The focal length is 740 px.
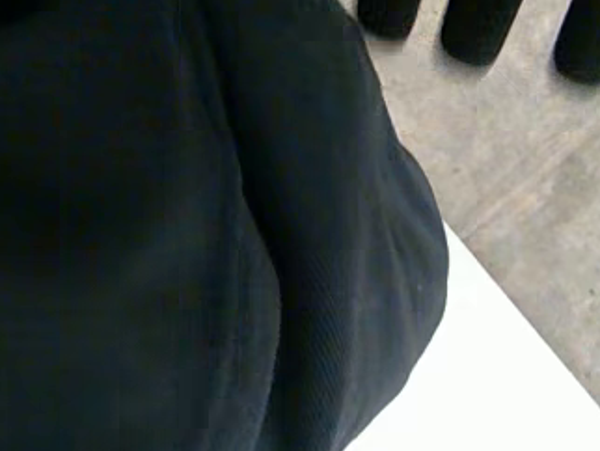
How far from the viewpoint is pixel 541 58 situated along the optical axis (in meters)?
0.647

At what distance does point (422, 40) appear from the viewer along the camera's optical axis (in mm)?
704

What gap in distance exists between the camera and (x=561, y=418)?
0.442 meters

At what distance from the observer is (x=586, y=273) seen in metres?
0.610

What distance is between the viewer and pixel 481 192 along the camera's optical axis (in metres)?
0.659

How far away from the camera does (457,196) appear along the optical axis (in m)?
0.668

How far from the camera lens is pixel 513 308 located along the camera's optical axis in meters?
0.618

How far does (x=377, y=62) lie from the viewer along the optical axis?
2.365 feet

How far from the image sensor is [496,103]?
66.1 cm

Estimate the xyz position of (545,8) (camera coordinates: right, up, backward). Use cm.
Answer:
(21.7, 19.3, -64.9)
